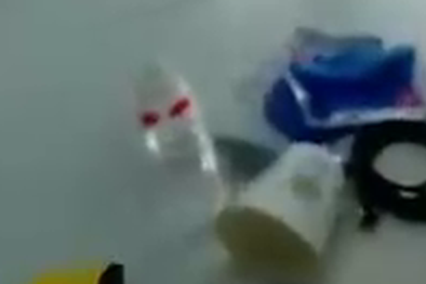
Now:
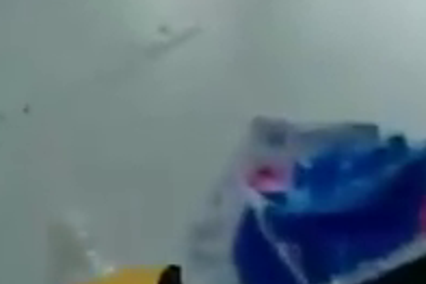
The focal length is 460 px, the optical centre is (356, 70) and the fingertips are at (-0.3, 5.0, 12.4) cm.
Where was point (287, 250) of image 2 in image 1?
[301, 95]
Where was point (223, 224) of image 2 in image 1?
[262, 82]
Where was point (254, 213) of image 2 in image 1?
[284, 78]
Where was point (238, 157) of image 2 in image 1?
[281, 50]
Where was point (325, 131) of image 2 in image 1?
[345, 38]
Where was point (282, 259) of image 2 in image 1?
[297, 99]
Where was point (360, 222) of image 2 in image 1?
[353, 88]
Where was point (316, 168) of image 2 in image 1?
[334, 58]
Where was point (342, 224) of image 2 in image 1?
[341, 87]
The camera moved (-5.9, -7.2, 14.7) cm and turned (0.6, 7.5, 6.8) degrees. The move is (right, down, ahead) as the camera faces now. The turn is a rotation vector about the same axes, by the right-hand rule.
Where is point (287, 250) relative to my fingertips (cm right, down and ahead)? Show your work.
Match in image 1: (301, 95)
Lens distortion: too large to triangulate
Depth: about 25.7 cm
Right of the camera: about -4.1 cm
Down from the camera: about 10.7 cm
Offset = (right, down, depth) - fingertips = (-4.1, 10.7, 25.7) - (-0.3, 5.0, 12.4) = (-3.8, 5.7, 13.3) cm
Between the fingers? no
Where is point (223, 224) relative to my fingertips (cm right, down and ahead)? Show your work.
Match in image 1: (262, 82)
Lens distortion: too large to triangulate
Depth: about 29.3 cm
Right of the camera: about -9.1 cm
Down from the camera: about 10.5 cm
Offset = (right, down, depth) - fingertips = (-9.1, 10.5, 29.3) - (-0.3, 5.0, 12.4) = (-8.8, 5.5, 16.9) cm
Between the fingers? no
